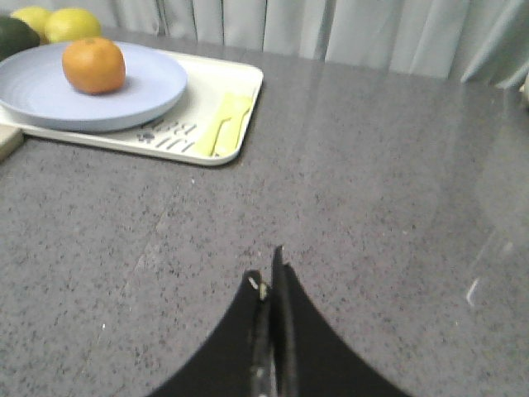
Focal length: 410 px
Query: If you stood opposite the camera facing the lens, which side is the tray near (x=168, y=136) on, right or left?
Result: Right
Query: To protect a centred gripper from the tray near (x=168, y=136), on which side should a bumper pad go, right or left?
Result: Left
